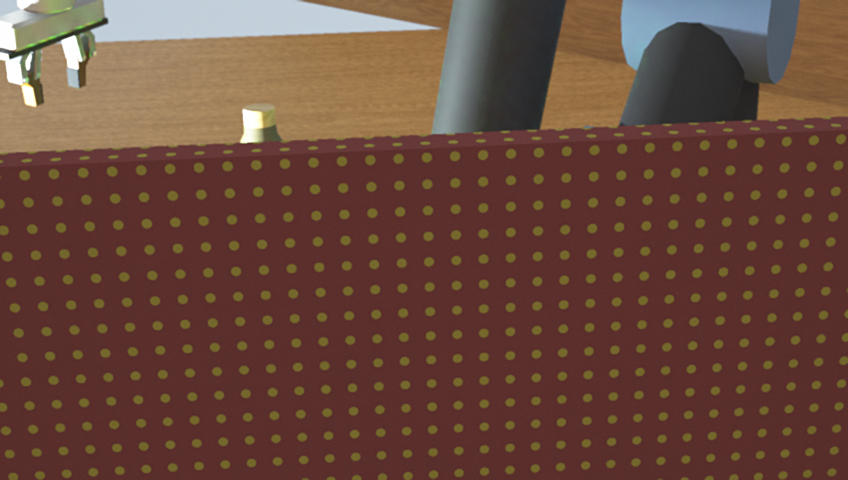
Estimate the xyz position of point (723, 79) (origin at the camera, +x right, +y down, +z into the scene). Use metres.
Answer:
(0.196, -0.105, 0.865)

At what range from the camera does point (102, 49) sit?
5.441 meters

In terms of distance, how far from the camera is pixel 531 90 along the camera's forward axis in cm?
97.7

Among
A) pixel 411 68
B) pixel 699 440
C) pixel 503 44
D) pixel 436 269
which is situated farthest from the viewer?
pixel 411 68

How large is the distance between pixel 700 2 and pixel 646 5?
1.44 inches

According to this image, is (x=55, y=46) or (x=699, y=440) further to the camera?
(x=55, y=46)

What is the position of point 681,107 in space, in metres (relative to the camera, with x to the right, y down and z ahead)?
(0.166, -0.086, 0.854)

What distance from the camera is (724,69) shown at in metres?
0.866

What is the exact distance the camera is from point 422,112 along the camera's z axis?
4487 millimetres

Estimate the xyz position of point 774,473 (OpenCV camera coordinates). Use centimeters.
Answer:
(17.1, 11.4, 64.6)

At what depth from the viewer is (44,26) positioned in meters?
1.153

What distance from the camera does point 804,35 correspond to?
4.469 m

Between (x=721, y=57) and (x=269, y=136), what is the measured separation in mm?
527

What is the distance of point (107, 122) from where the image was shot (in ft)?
14.620

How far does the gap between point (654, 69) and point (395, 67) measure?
4.234m

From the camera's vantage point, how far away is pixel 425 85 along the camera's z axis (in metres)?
4.810

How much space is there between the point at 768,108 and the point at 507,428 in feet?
13.171

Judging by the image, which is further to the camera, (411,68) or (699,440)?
(411,68)

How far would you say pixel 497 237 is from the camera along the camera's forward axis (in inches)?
23.19

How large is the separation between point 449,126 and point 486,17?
91 millimetres

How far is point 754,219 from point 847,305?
0.066 m

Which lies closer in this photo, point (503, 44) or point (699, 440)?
point (699, 440)

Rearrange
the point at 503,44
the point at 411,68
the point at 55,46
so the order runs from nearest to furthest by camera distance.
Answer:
the point at 503,44 → the point at 411,68 → the point at 55,46
